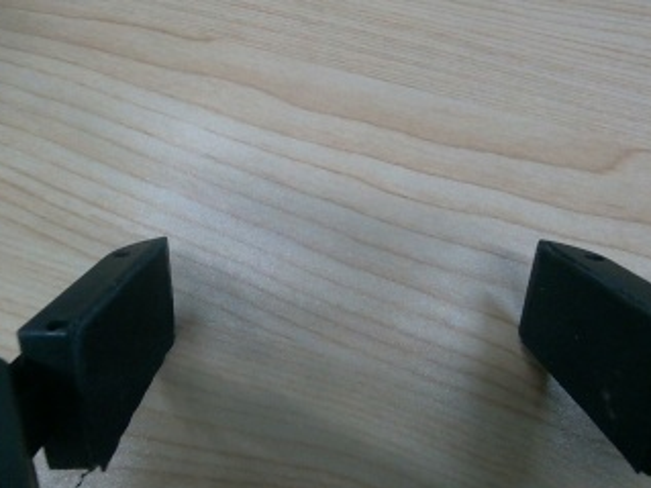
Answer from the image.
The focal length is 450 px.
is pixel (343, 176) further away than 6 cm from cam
Yep
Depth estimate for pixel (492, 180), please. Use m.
0.123 m
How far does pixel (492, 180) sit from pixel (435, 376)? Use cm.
5.7 cm
